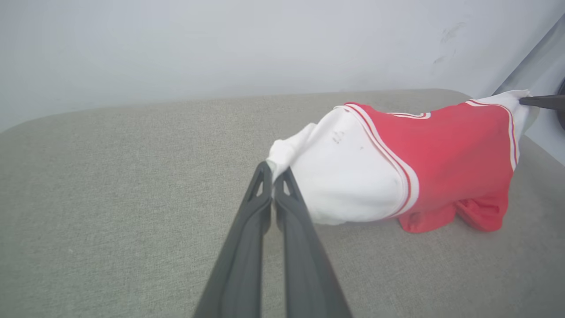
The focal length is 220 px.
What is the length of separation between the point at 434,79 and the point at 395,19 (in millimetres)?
343

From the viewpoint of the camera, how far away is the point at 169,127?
35.1cm

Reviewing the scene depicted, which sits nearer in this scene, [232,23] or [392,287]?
[392,287]

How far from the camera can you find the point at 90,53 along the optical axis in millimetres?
434

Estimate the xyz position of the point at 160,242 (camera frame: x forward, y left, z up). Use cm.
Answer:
(22.3, 12.8, -9.6)

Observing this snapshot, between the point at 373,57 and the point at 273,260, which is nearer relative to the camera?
the point at 273,260

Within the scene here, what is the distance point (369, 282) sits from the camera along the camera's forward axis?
0.225 meters

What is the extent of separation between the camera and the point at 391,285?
0.226 metres

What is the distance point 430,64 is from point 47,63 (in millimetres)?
1055

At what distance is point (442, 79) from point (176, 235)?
98.2cm

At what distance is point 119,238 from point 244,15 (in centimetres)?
47.4

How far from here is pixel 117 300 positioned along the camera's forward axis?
0.187m

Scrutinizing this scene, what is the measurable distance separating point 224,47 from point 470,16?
0.740 metres

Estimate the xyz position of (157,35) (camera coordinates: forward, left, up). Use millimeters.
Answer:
(448, 263, 248)

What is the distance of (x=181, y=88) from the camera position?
546mm

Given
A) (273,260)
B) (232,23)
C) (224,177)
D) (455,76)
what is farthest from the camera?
(455,76)

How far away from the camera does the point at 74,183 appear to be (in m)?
0.260

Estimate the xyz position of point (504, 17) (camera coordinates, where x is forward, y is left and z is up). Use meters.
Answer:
(0.653, -0.740, 0.444)

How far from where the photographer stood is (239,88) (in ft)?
1.938

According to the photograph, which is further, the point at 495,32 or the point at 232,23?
the point at 495,32

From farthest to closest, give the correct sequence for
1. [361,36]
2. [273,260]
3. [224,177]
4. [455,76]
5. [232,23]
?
[455,76] > [361,36] > [232,23] > [224,177] > [273,260]

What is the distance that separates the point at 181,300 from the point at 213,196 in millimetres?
110

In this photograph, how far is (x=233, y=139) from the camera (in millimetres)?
342
